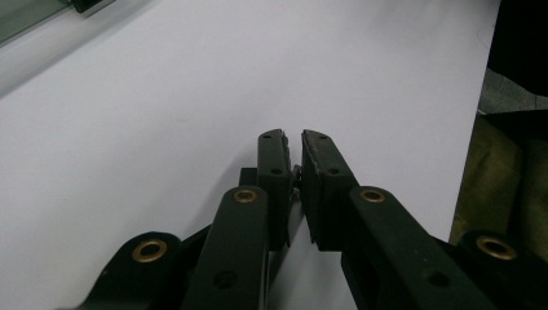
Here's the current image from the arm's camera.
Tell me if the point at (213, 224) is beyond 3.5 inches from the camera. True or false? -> False
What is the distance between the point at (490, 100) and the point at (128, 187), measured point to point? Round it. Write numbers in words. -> Fifty-five inches
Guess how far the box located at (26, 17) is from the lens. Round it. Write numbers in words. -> Five inches
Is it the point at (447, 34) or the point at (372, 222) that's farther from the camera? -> The point at (447, 34)
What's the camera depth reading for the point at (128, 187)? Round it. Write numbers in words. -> Four inches
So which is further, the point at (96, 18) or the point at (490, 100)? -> The point at (490, 100)
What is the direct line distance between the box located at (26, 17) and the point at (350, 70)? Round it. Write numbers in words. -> Six inches
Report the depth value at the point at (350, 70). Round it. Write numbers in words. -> Six inches
